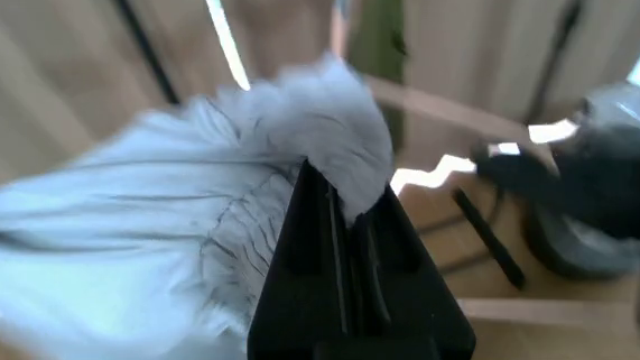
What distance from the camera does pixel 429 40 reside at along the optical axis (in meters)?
0.888

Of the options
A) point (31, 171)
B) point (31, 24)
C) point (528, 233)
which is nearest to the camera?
point (31, 24)

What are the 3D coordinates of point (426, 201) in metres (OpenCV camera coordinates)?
(0.392, 0.078, 1.365)

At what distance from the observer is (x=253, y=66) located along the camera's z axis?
2.564ft

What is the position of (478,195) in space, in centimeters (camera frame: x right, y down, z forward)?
(57.7, 5.7, 135.2)

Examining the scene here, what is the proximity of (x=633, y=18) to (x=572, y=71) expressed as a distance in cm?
18.4

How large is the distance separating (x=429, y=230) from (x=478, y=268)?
0.637ft

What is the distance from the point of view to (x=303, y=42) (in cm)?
79.3

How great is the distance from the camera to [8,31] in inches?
24.20

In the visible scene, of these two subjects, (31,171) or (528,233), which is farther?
(528,233)

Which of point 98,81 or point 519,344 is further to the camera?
point 519,344

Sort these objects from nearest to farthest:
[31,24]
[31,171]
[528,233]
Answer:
[31,24], [31,171], [528,233]

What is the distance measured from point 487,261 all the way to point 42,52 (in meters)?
1.304

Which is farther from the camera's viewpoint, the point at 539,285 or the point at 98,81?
the point at 539,285

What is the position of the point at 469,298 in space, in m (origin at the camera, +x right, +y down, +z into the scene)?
(0.463, 0.370, 1.146)

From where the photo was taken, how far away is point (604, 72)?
116.7cm

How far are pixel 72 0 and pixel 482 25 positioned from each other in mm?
876

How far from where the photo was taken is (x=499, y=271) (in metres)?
1.187

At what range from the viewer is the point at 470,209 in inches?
51.30

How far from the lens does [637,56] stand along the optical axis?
1.158 meters

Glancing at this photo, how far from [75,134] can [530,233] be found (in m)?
1.319

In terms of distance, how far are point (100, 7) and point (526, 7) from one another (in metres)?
0.939

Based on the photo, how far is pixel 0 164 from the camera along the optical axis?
804 millimetres
